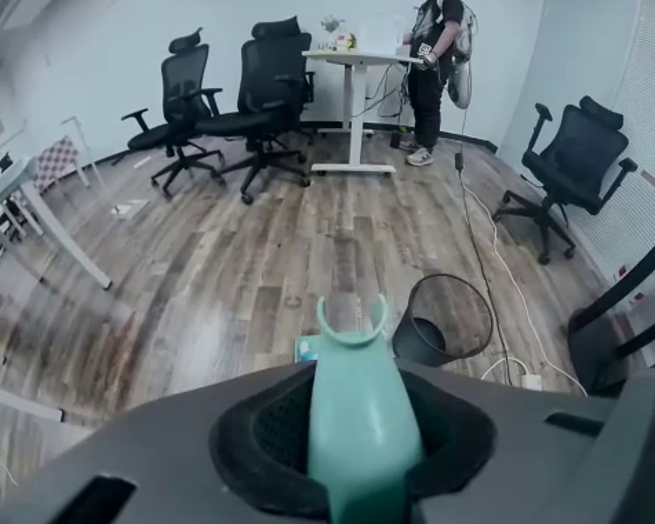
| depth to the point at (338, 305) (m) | 0.772 |
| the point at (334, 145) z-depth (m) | 1.751 |
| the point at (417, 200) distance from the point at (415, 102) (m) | 0.913 |
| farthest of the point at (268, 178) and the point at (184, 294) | point at (268, 178) |
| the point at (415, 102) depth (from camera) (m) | 1.321 |
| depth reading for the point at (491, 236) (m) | 0.991 |
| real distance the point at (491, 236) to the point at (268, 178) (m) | 1.482 |
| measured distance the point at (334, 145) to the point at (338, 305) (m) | 1.574 |
